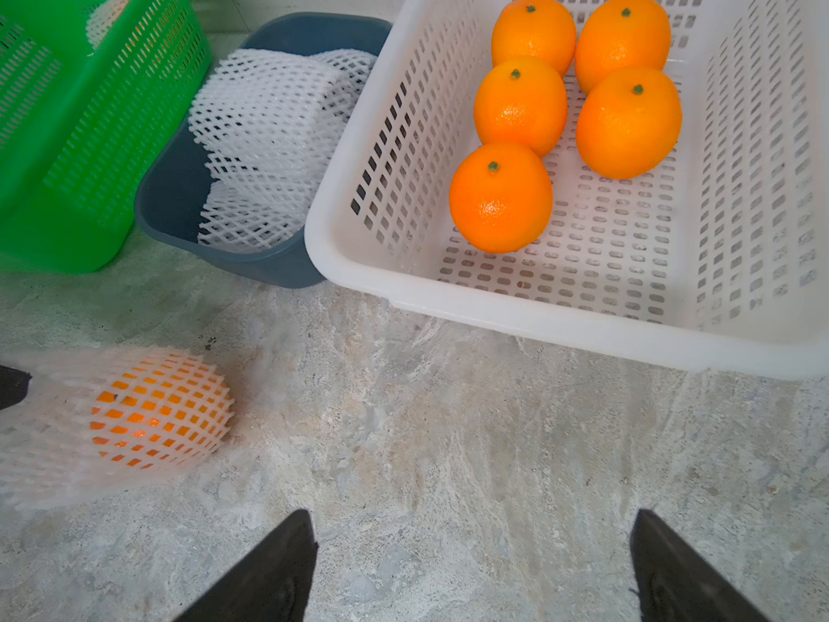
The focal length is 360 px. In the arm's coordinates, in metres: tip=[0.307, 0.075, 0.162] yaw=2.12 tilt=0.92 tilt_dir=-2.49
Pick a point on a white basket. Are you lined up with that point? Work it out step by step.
White basket: at (580, 336)
Going straight down, the gripper lands at: (497, 515)
Gap right in the image ≈ 0.044 m
Gap up in the image ≈ 0.068 m
Image right, in the arm's axes = (cos(yaw), sin(yaw)) = (cos(2.12), sin(2.12)) = (-0.522, 0.853)
Image up, in the arm's axes = (-sin(yaw), cos(yaw)) = (-0.853, -0.522)
Move = gap right · image right + gap up · image up = 0.044 · (-0.522, 0.853) + 0.068 · (-0.853, -0.522) = (-0.081, 0.002) m
New position = tip + move = (0.307, 0.075) + (-0.081, 0.002) = (0.226, 0.077) m
Length of the move = √((-0.081)² + 0.002²) = 0.081 m
Lined up (within 0.02 m)? 0.081 ≥ 0.02, so no
